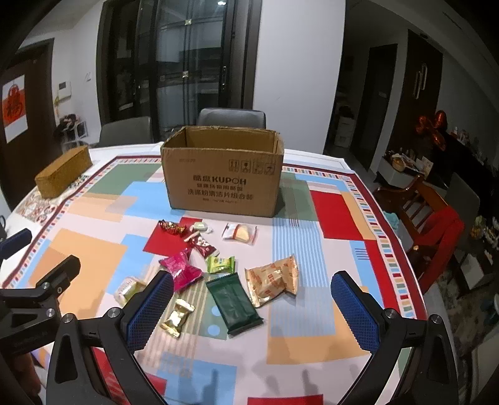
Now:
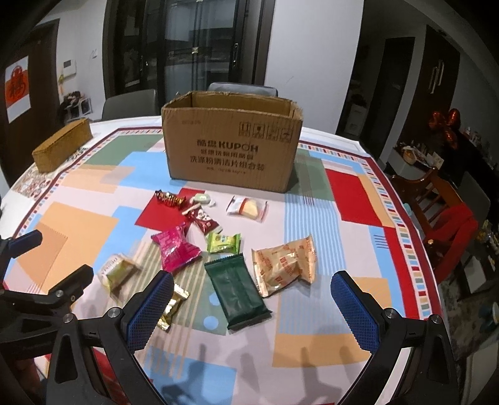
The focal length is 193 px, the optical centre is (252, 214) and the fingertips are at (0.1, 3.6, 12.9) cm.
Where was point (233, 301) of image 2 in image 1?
[231, 312]
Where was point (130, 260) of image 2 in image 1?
[142, 281]
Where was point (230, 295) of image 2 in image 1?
[229, 307]
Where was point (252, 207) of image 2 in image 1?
[244, 232]
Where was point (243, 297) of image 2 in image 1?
[239, 308]
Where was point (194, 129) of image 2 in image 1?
[190, 166]
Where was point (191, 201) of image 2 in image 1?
[190, 229]
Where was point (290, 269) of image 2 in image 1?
[276, 283]
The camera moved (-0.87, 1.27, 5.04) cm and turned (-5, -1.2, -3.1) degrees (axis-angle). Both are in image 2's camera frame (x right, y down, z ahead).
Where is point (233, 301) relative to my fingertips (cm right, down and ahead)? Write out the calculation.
Same point in image 1: (231, 312)
Lens distortion: too large to triangulate
Depth ≈ 19.9 cm
Right of the camera ≈ -2.1 cm
Down from the camera ≈ 9.7 cm
Offset = (right, down, depth) - fingertips = (-2.1, 9.7, 19.9) - (0.1, 3.6, 12.9) = (-2.2, 6.1, 7.0) cm
If I closed now, would that point be between the fingertips? no
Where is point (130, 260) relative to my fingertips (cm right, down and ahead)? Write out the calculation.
Same point in image 1: (142, 281)
Lens distortion: significant, but it mostly cancels in the depth
Without the rotation = (142, 281) rotated by (5, 1.2, 3.1) degrees = (147, 256)
Parallax in x = 147 - 130 = 17 px
Pixels from centre = 147 - 252 = -105 px
Depth = (focal length * move right - pixels from centre * move ahead) / parallax = (193 * (-0.87) - (-105) * 5.04) / 17 = (-167.91 - (-529.2)) / 17 = 361.29 / 17 = 21.3 cm
Right of the camera ≈ -16.3 cm
Down from the camera ≈ 6.0 cm
Offset = (right, down, depth) - fingertips = (-16.3, 6.0, 21.3) - (0.1, 3.6, 12.9) = (-16.4, 2.4, 8.4) cm
If I closed now, would that point be between the fingertips? no
